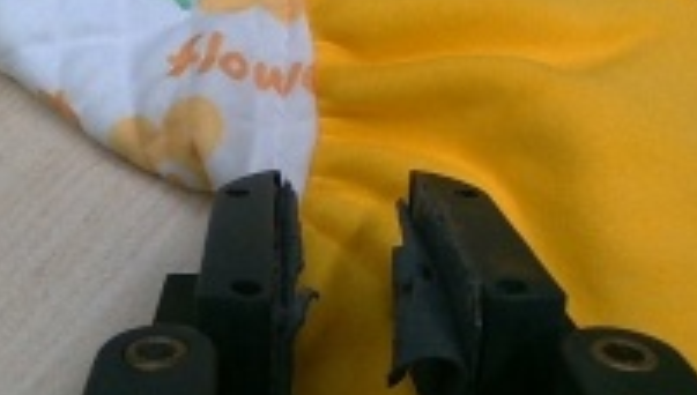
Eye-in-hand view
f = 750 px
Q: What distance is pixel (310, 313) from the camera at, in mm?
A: 94 mm
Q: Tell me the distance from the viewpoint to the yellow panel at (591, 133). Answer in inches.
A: 4.0 in
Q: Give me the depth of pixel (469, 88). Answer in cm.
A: 10.4 cm
